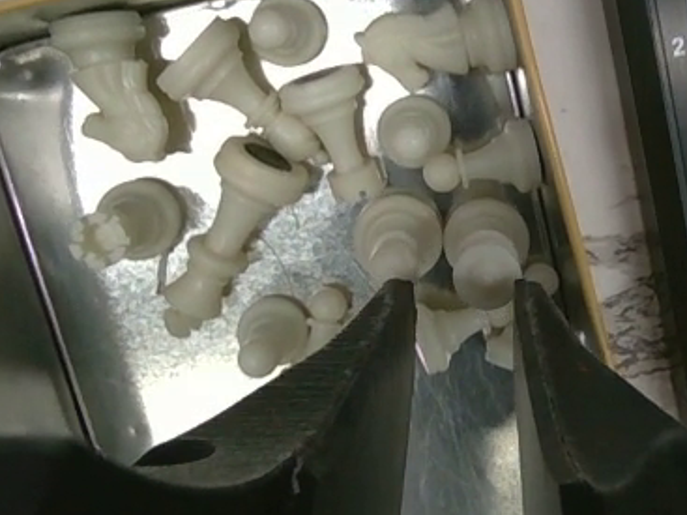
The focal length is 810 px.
- the spot at (263, 130) depth: 0.178 m
- viewer distance to the spot at (38, 369): 0.196 m
- camera depth of the spot at (397, 409): 0.129 m
- Euclidean distance the spot at (483, 51) to the spot at (150, 379): 0.107 m
- the spot at (150, 379) depth value: 0.201 m
- depth of the spot at (214, 407): 0.201 m
- spatial distance the spot at (214, 407) to the spot at (139, 227): 0.048 m
